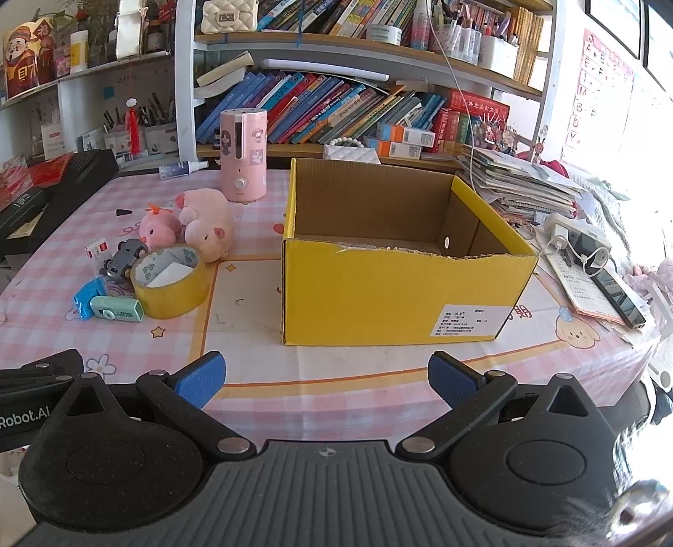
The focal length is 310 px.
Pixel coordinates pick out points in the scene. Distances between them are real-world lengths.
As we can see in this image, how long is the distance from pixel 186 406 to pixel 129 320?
0.934 ft

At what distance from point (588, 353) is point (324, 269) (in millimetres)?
383

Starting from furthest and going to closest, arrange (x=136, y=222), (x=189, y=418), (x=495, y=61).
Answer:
(x=495, y=61)
(x=136, y=222)
(x=189, y=418)

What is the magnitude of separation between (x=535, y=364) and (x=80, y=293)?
534mm

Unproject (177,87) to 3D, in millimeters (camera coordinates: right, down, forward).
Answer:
(-324, -423, 543)

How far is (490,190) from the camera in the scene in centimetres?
59.6

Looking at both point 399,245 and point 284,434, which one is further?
point 399,245

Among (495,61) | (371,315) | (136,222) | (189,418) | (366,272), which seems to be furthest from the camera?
(495,61)

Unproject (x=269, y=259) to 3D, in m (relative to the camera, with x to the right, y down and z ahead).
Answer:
(-0.072, -0.026, 0.406)

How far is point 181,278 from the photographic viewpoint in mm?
299

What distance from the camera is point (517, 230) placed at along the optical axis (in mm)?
564

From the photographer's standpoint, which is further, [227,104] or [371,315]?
[227,104]

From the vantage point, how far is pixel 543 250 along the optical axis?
0.493 meters

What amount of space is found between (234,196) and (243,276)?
8.72 inches

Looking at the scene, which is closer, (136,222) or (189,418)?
(189,418)

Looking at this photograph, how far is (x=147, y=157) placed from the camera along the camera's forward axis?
0.724 m

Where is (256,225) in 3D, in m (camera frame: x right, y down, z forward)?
(-0.105, -0.084, 0.478)

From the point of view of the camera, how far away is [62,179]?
51.2cm

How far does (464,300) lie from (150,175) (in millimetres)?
720

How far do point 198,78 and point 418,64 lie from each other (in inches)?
22.65

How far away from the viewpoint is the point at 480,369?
0.288 meters

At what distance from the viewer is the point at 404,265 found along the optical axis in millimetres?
242

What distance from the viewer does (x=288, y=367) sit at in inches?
10.93
